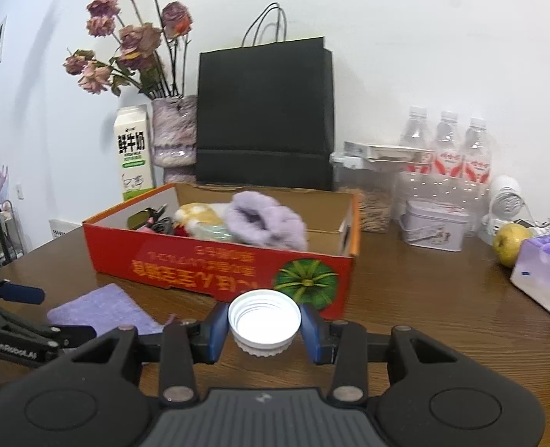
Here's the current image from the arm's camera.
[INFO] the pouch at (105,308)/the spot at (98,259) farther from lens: The spot at (98,259)
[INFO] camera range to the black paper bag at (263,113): 18.8 inches
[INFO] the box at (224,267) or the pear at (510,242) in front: The box
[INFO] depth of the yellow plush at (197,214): 15.5 inches
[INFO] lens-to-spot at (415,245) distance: 16.8 inches
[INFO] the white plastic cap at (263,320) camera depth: 5.4 inches
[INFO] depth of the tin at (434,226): 16.0 inches
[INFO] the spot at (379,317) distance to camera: 10.4 inches
